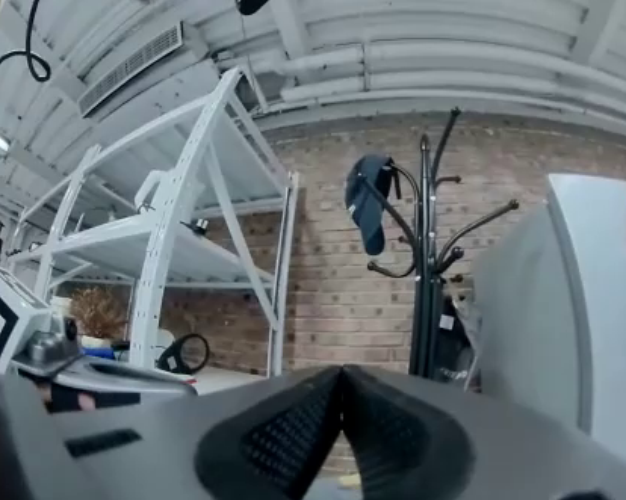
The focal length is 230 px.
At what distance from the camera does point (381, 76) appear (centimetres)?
Approximately 100.2cm
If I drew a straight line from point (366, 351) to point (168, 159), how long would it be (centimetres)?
Approximately 112.0cm
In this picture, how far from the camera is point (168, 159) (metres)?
Approximately 0.843m
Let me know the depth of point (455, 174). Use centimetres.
Approximately 99.2cm
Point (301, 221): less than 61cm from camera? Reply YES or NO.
NO
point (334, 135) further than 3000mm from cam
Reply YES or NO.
NO
